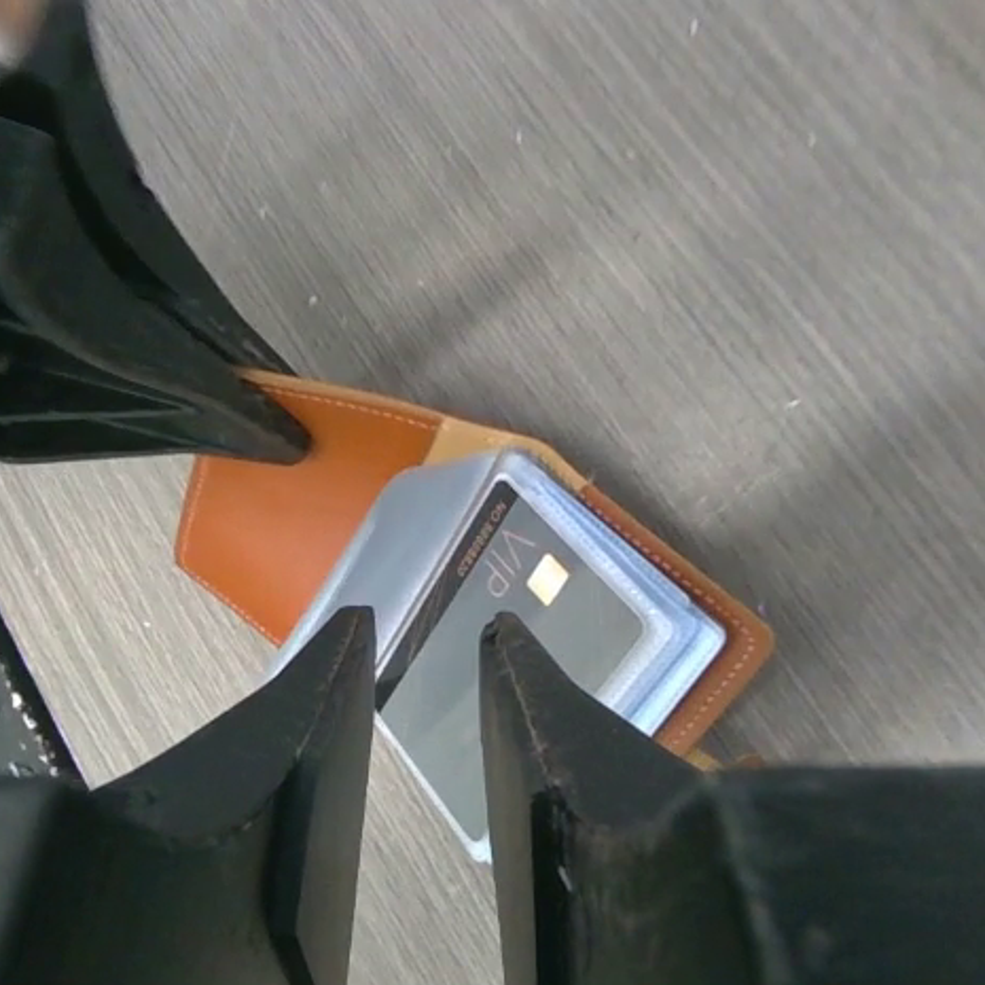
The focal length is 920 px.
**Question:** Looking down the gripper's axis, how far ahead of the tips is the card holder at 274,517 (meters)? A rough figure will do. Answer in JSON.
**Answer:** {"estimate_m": 0.09}

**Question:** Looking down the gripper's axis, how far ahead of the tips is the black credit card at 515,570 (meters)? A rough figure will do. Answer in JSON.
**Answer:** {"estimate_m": 0.05}

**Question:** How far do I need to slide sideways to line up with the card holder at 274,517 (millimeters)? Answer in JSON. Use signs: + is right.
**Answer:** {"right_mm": -44}

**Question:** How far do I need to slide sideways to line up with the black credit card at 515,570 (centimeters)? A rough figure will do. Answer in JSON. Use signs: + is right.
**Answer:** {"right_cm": 2}

